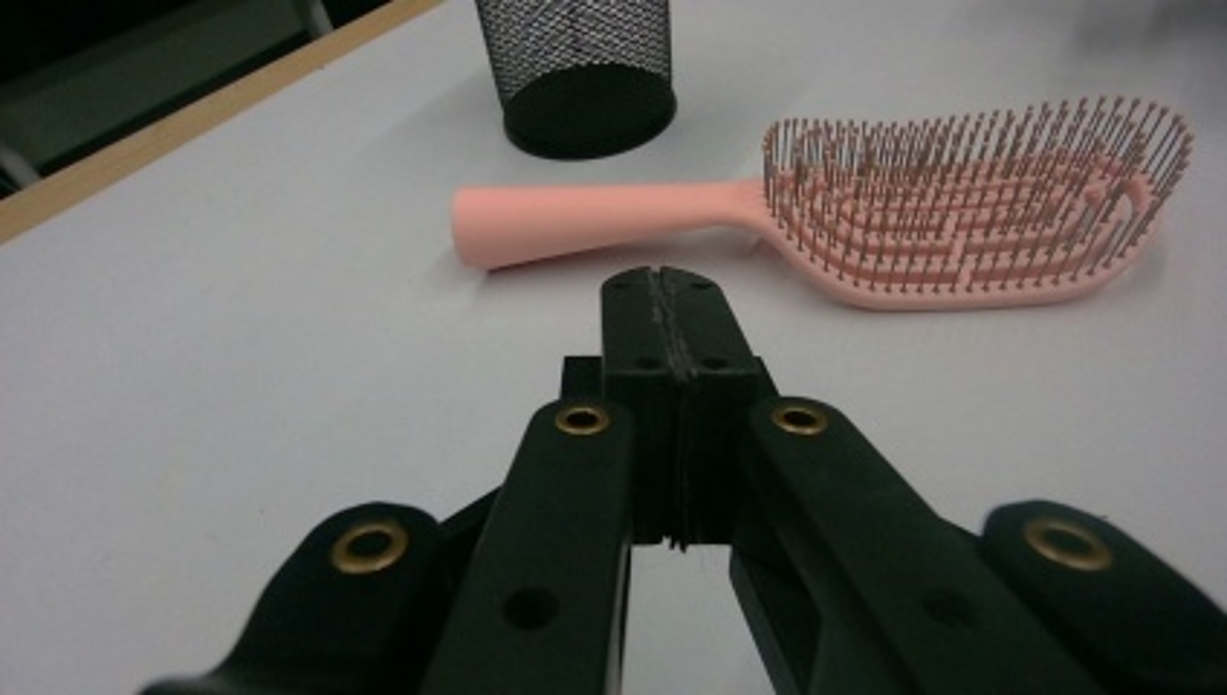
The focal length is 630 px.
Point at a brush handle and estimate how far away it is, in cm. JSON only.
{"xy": [516, 224], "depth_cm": 21.6}
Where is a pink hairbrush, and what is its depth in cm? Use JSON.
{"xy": [959, 209], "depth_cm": 21.3}
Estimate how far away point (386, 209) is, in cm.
27.0
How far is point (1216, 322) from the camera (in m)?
0.184
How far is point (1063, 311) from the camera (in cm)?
19.3
